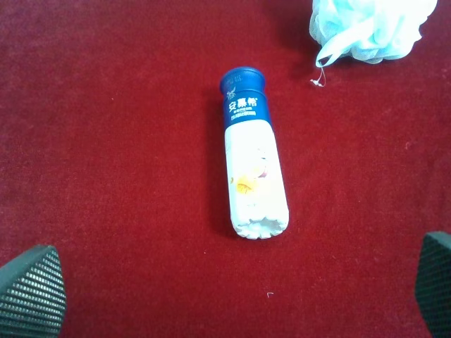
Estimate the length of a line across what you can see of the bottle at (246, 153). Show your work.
True span ~ 4.6 cm
Endpoints: (226, 157), (276, 148)
Apparent span = sqrt((276 - 226)**2 + (157 - 148)**2) = 51 px
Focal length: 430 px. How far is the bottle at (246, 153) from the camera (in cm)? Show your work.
Distance = focal length * true span / apparent span = 430 * 4.6 / 51 = 38.8 cm
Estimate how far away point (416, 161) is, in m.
0.435
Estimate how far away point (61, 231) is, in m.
0.383
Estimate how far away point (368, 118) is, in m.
0.464
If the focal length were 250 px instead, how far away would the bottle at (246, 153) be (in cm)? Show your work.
Distance = focal length * true span / apparent span = 250 * 4.6 / 51 = 22.5 cm
